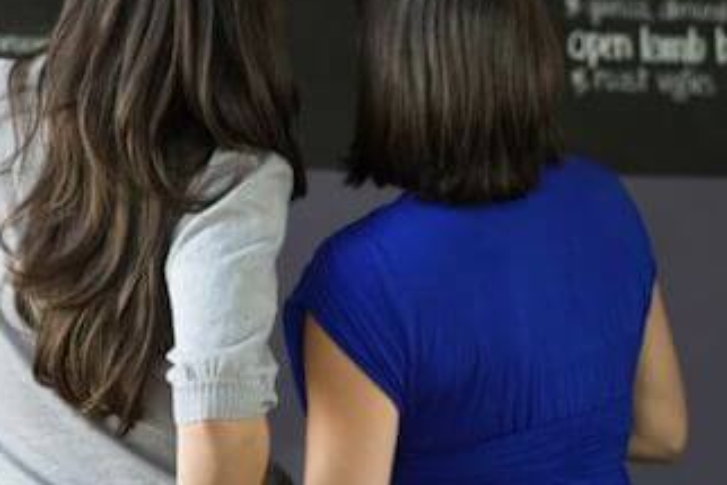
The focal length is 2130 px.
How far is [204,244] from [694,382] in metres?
2.67

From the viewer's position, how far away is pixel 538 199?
74.4 inches

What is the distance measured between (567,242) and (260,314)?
10.9 inches

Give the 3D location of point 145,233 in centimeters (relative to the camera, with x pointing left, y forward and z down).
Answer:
(19, 187, -1)

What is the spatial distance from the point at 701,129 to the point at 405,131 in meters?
2.61

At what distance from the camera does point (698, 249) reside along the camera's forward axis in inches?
172

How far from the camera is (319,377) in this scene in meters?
1.84

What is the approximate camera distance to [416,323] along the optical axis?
5.96ft

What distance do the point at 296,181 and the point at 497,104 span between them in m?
0.21

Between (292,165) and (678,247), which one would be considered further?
(678,247)

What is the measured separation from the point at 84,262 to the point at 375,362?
0.28 m

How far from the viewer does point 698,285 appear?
438cm

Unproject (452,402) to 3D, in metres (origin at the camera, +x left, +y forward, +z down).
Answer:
(-0.08, 1.83, 0.14)

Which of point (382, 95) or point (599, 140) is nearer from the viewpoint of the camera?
point (382, 95)

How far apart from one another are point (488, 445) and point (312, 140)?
234 centimetres

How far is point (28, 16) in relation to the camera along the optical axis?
3969 millimetres

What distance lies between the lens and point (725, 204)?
14.5 ft

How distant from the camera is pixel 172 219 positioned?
1.87 metres

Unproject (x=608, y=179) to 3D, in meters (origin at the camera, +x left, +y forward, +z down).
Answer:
(-0.22, 1.97, -0.06)

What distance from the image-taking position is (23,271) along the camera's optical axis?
1.89 m

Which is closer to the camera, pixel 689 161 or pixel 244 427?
pixel 244 427
